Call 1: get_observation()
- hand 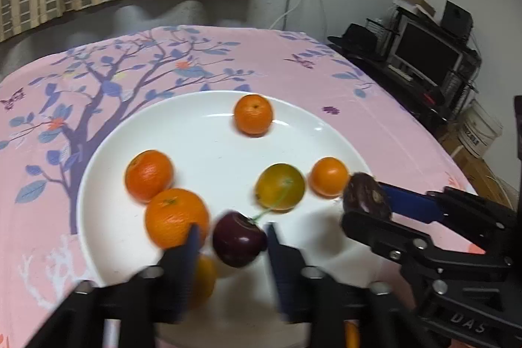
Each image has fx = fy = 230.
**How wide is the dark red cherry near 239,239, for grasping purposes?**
2.6 cm

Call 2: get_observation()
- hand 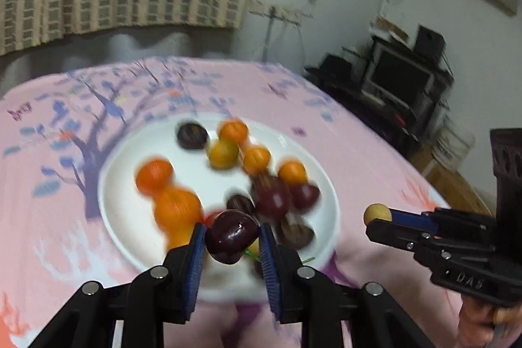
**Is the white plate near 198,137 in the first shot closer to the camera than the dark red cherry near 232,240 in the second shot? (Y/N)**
N

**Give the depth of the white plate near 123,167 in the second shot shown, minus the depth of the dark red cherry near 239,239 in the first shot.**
13.0 cm

